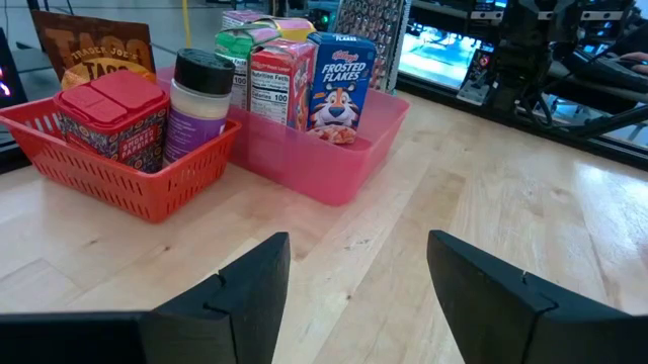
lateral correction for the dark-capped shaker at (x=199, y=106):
left
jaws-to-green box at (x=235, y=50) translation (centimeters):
left by 9.5, up by 7.0, forward by 22.7
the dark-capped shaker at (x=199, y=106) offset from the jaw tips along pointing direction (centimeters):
16.9
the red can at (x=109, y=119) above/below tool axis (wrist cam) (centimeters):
up by 2.2
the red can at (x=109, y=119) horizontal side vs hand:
left
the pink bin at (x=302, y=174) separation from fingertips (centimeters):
20.2
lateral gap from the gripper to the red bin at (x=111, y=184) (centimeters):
left by 17.3
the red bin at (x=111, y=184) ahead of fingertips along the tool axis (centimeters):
13.4
